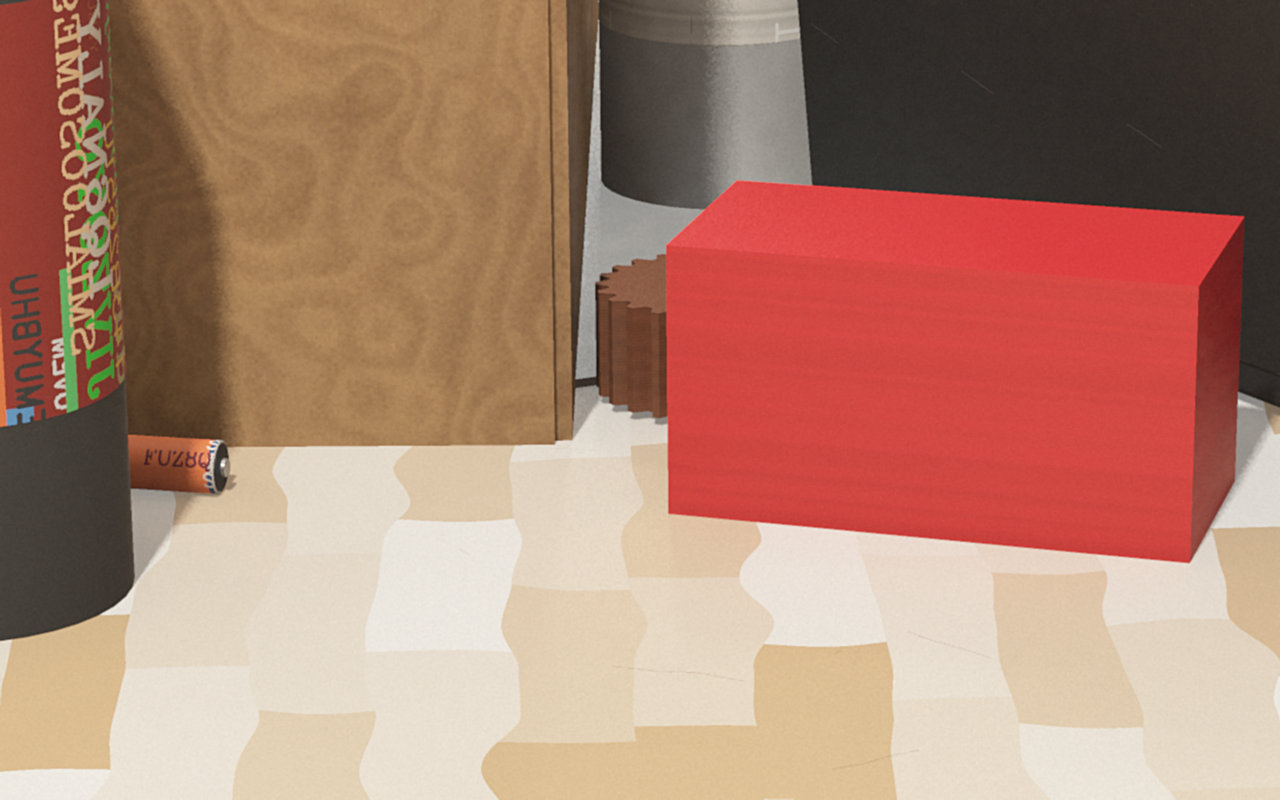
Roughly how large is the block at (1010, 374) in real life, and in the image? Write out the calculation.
True size ~ 11.0 cm
Opposite edges: (667, 350), (1237, 391)
Size in the image = sqrt((1237 - 667)**2 + (391 - 350)**2) = 571 px
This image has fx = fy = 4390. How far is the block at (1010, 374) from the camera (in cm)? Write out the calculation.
Distance from the camera = focal length * true size / size in the image = 4390 * 11.0 / 571 = 84.6 cm
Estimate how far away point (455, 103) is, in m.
0.861
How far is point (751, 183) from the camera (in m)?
0.868
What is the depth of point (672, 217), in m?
1.036
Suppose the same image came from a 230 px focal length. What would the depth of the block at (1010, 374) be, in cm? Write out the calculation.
Distance from the camera = focal length * true size / size in the image = 230 * 11.0 / 571 = 4.4 cm
